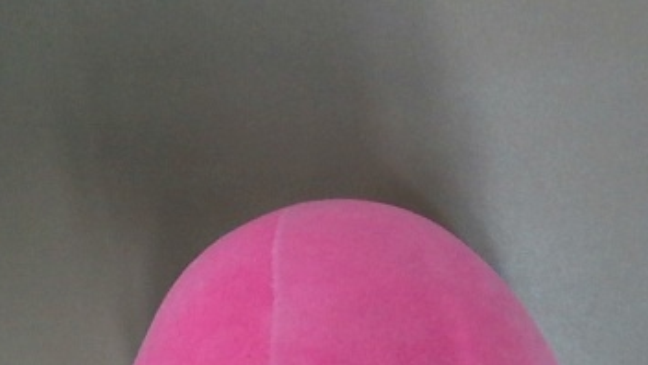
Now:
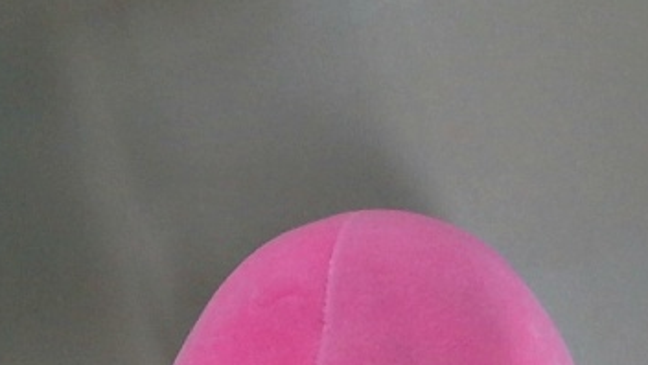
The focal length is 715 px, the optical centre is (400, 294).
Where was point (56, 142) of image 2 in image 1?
out of view
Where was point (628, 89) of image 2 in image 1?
out of view
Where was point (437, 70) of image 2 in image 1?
out of view
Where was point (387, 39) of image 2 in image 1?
out of view
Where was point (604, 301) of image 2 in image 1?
out of view
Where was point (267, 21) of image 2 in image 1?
out of view
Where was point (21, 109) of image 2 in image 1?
out of view
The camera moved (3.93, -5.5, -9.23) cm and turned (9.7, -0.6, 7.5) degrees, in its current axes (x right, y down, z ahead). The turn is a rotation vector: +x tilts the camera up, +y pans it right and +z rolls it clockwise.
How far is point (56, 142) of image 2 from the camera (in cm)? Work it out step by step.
Same point in image 1: out of view, so can't triangulate
Estimated depth ≈ 38.0 cm
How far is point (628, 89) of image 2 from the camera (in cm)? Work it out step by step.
Same point in image 1: out of view, so can't triangulate
Estimated depth ≈ 37.0 cm
